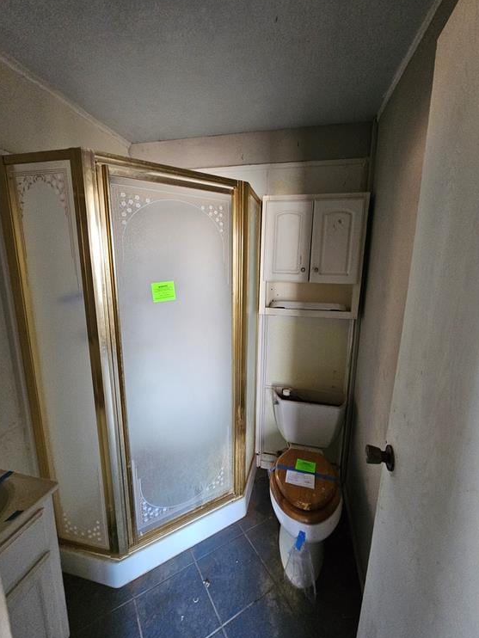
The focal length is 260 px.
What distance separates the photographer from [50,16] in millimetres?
885

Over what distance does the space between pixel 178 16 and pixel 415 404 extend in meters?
1.40

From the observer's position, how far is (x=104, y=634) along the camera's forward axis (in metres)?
1.11

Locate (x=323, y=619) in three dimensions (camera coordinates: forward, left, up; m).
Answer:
(1.15, -0.37, -1.34)

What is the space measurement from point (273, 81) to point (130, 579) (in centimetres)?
249

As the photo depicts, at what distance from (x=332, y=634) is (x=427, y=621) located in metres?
1.02

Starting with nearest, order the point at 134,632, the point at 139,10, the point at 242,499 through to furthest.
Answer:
the point at 139,10, the point at 134,632, the point at 242,499

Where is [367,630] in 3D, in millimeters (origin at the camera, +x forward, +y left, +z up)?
(770, -383, -931)

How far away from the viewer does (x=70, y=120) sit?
54.1 inches

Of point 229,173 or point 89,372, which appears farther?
point 229,173

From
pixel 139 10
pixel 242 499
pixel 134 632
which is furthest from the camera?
pixel 242 499

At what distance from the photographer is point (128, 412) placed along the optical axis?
1190 millimetres

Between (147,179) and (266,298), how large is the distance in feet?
3.27

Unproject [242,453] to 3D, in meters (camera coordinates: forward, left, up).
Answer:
(1.60, -0.02, -0.83)

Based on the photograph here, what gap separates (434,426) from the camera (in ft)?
1.60

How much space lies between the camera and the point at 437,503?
0.46m

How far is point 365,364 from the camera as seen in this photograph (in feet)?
4.84

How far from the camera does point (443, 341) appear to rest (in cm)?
48

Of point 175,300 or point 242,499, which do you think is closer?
point 175,300

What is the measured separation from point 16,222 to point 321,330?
1670 mm

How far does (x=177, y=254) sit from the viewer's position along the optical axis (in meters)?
1.20

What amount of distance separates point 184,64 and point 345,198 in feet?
3.26

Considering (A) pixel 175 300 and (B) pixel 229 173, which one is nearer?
(A) pixel 175 300
